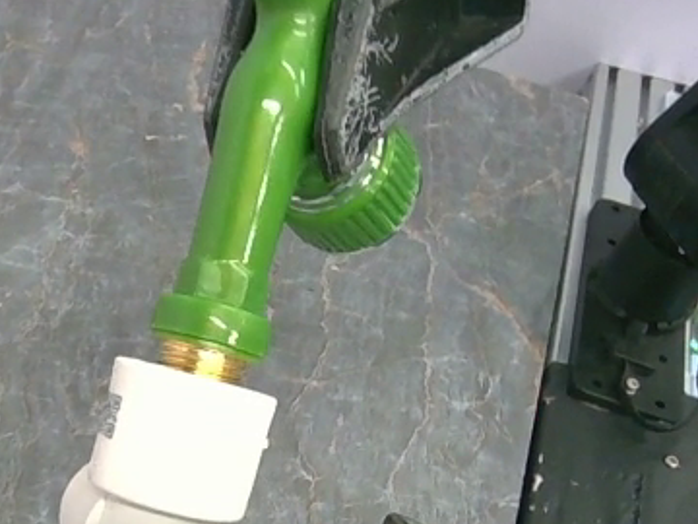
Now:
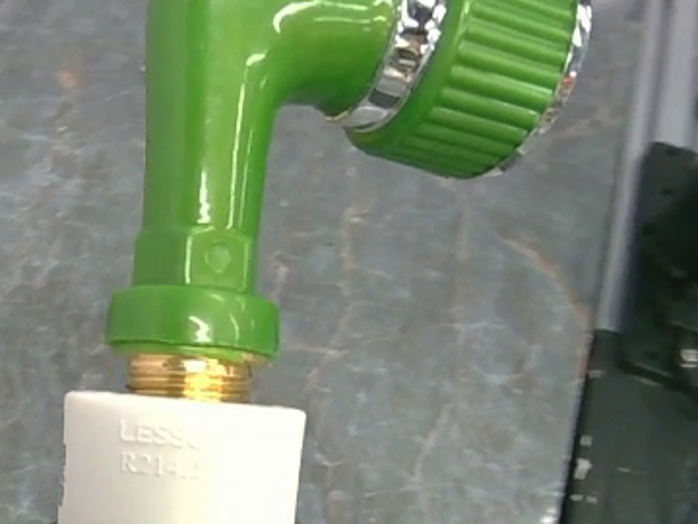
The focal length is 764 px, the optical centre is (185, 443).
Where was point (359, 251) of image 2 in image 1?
[338, 295]
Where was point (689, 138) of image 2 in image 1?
[631, 196]
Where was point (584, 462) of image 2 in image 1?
[538, 477]
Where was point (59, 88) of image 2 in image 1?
[72, 156]
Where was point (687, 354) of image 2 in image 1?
[630, 382]
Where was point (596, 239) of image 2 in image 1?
[549, 284]
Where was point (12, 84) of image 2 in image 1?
[30, 153]
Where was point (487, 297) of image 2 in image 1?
[452, 335]
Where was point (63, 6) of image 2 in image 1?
[74, 85]
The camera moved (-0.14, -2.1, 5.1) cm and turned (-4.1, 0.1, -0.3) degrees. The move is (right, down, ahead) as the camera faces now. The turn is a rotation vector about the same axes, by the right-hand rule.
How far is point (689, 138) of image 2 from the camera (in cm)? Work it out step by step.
Same point in image 1: (631, 196)
Lens distortion: too large to triangulate
Estimated depth ≈ 53.0 cm
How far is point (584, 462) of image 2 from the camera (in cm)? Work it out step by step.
Same point in image 1: (538, 477)
Lens distortion: small
Corrected for the turn = (538, 477) rotated by (4.1, -0.1, 0.3) degrees = (536, 424)
Shift in x = 536 - 584 = -48 px
Pixels from centre = 536 - 185 = 351 px
Depth = (focal length · move right - pixels from centre · move ahead) / shift = (764 · (-0.14) - 351 · 5.1) / (-48) = (-106.96 - 1790.1) / (-48) = -1897.06 / (-48) = 39.5 cm
